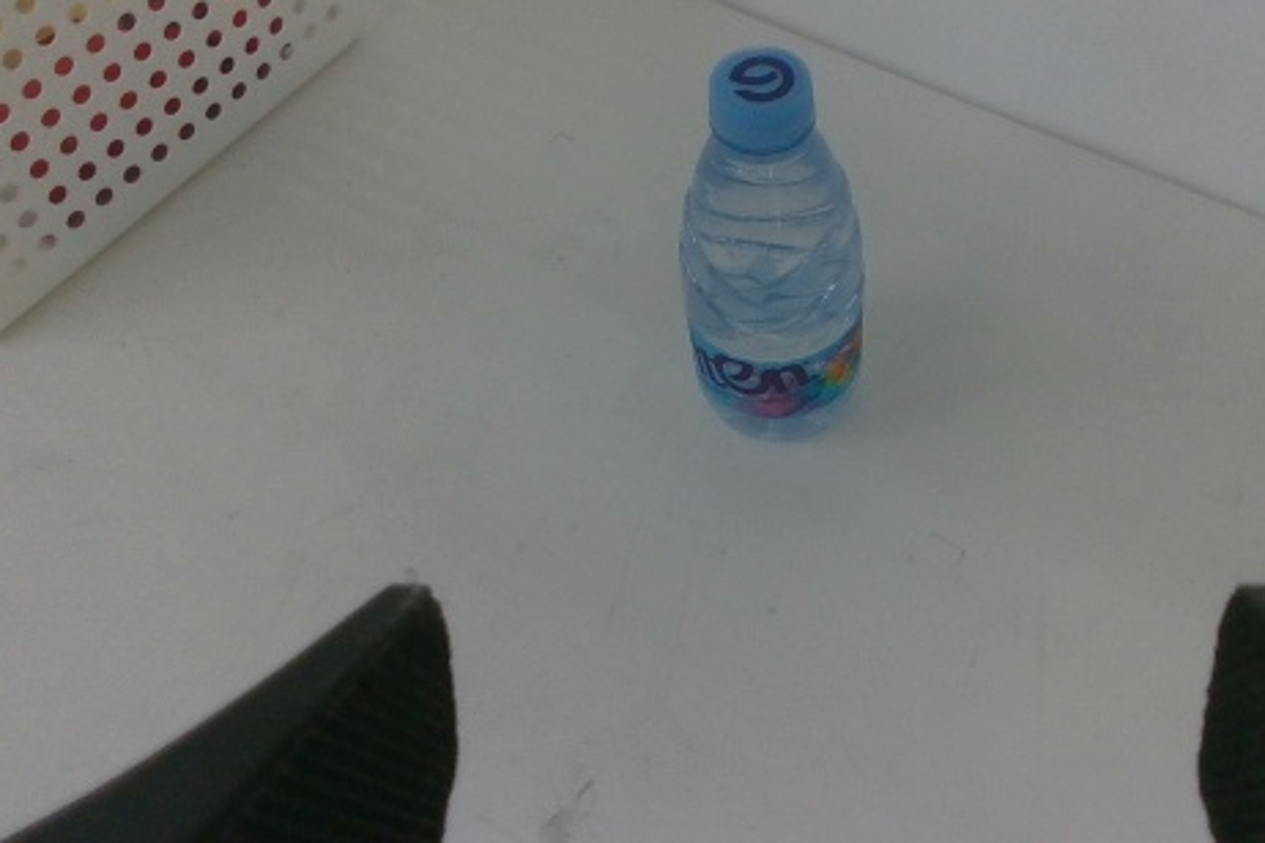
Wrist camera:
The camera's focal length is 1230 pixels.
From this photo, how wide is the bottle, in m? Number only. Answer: 0.060
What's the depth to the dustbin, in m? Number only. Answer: 0.487
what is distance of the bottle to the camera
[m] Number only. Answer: 0.394
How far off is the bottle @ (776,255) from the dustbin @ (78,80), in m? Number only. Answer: 0.297
